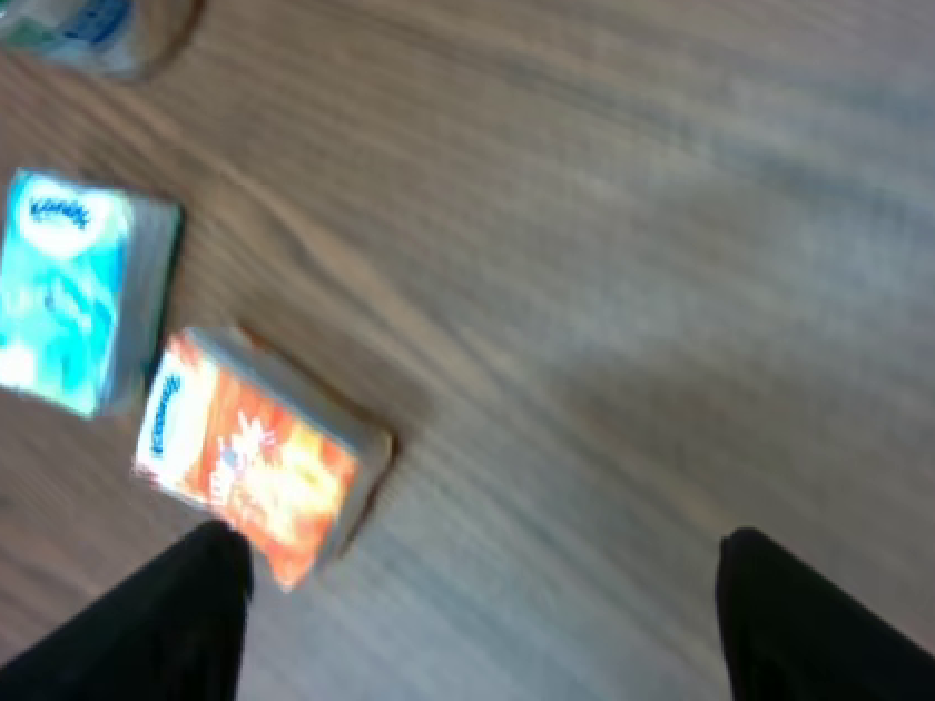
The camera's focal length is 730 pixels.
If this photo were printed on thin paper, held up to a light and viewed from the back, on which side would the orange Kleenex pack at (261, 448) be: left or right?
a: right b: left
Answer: a
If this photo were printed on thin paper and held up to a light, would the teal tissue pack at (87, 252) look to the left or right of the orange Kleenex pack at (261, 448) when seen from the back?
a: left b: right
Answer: b
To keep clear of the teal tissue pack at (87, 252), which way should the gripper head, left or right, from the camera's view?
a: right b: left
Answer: a
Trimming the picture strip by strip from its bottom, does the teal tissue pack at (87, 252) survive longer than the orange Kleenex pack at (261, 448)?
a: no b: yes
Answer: b
